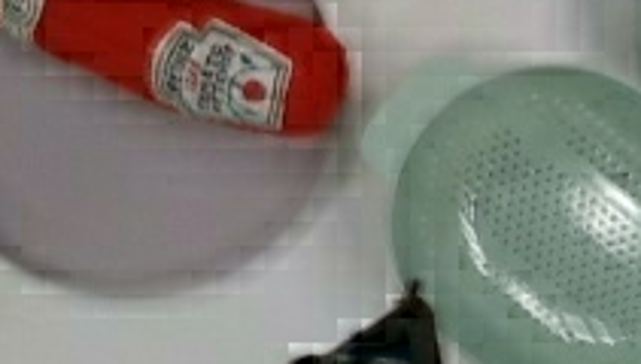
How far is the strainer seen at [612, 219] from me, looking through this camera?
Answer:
0.542m
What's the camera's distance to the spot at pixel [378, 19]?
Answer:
0.586m
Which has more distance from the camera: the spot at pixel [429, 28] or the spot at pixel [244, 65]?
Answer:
The spot at pixel [429, 28]
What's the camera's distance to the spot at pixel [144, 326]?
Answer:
0.595m
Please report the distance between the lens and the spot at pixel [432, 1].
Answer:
0.584m
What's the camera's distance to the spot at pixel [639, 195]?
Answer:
0.538m
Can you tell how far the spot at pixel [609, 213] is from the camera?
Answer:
0.543m
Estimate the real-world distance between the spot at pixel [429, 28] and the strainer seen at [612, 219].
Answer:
0.163m
